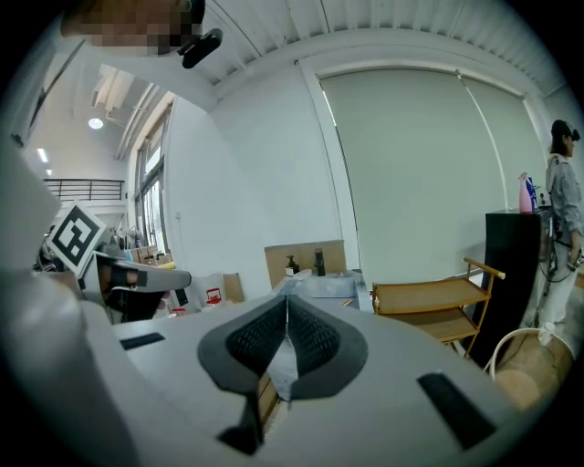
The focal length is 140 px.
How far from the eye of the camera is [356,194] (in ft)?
3.250

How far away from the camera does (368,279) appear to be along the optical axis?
40.27 inches

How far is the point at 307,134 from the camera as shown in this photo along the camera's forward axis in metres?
0.899

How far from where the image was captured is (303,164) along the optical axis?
3.070 ft

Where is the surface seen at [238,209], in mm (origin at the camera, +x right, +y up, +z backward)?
(-465, 191, -1153)

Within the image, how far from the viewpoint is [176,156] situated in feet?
4.877

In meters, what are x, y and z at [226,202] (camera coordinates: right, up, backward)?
(-0.603, 0.261, -1.195)

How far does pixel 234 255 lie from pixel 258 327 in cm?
126.8

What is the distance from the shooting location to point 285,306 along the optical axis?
3.87 inches

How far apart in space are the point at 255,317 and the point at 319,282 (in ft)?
2.612

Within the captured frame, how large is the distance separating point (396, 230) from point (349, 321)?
115.3 cm

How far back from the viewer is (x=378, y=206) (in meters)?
0.946

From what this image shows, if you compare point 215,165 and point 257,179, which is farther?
point 215,165

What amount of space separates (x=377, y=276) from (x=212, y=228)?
5.226 ft

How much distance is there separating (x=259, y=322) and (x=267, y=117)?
4.608 feet

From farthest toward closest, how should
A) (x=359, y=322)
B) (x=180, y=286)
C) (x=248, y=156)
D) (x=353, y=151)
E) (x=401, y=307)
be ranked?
(x=248, y=156), (x=353, y=151), (x=401, y=307), (x=180, y=286), (x=359, y=322)

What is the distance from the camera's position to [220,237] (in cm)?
125.9

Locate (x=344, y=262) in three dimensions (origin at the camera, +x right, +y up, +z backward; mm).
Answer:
(348, -206, -867)

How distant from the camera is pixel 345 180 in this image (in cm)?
82.7

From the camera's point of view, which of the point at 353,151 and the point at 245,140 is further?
the point at 245,140

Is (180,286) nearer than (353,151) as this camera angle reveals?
Yes

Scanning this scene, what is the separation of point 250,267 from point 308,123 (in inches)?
50.11

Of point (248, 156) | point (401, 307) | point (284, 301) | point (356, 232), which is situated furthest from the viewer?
point (248, 156)
